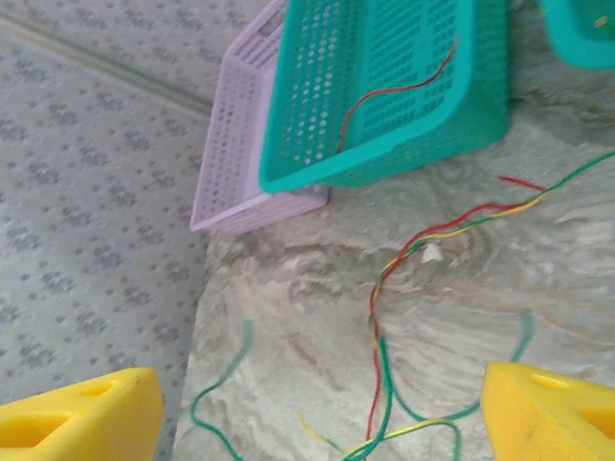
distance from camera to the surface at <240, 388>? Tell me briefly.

59.1 centimetres.

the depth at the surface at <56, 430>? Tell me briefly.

Its depth is about 6.7 centimetres.

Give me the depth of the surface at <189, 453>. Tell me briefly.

The depth is 66.6 centimetres.

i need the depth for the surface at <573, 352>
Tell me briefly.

Around 26.8 centimetres.

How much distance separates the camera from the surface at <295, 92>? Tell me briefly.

It's 49.0 centimetres away.

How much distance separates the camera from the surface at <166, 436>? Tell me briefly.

I'd estimate 77.2 centimetres.

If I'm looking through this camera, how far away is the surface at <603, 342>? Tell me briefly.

Somewhere near 25.6 centimetres.

